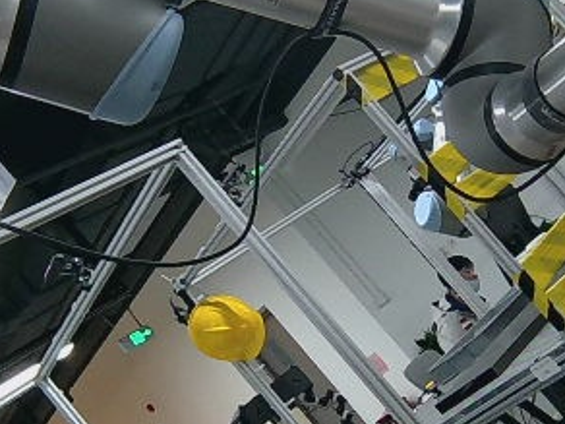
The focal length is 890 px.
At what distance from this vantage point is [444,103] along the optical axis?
99.3cm

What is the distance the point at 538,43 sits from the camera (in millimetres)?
956

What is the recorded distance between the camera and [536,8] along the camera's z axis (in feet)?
3.15

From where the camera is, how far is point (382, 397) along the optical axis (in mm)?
1816

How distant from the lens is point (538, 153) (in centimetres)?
91.6

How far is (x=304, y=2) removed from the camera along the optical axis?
3.033ft

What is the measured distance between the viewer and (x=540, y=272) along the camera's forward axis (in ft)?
7.70

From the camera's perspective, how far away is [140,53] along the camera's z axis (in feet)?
2.62

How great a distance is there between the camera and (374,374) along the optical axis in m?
1.83
